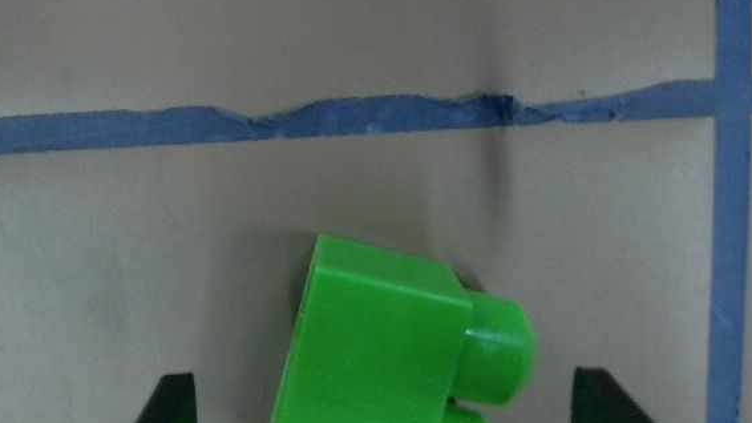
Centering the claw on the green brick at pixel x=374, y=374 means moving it 0.00 m to the left and 0.01 m up.
